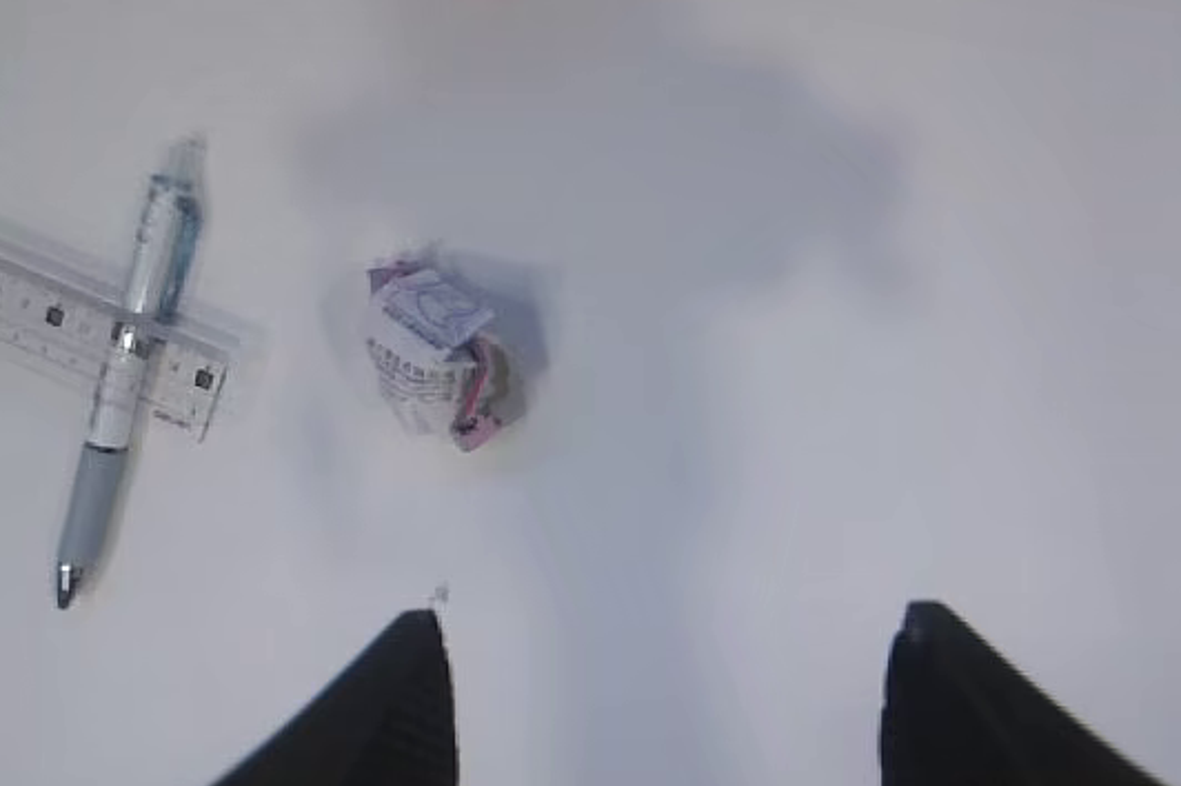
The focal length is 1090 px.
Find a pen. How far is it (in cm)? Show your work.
Position in the image: (169, 227)
Opposite edges: (69, 603), (192, 141)
Size in pixels = √((192 − 69)² + (603 − 141)²) = 478 px
Actual size ≈ 14.8 cm
Distance from the camera = focal length × actual size / size in pixels = 1090 × 14.8 / 478 = 33.7 cm
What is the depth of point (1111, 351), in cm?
29.8
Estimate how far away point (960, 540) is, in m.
0.309
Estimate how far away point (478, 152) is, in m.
0.316
